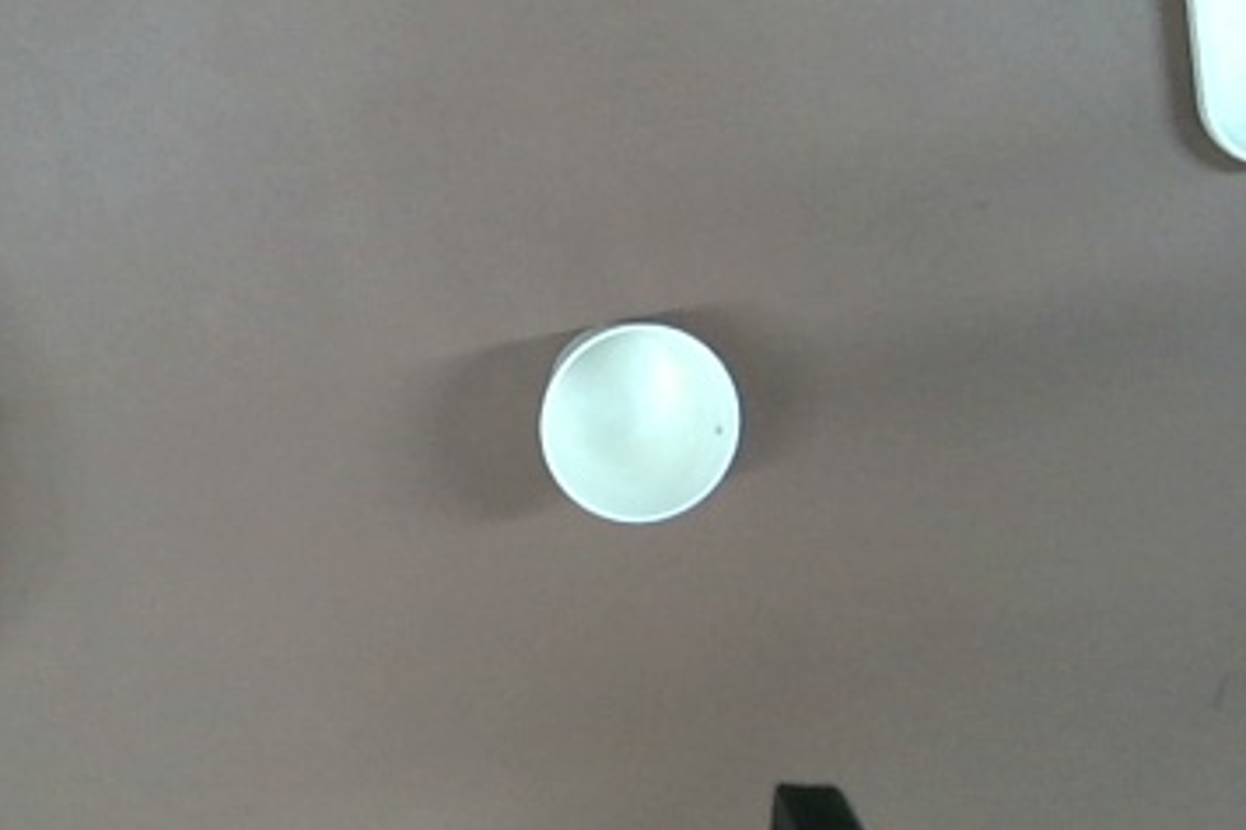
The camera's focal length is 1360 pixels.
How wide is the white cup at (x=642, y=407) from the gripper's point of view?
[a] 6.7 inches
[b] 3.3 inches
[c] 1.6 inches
b
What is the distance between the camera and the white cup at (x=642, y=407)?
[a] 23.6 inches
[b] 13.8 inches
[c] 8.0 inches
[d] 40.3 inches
a
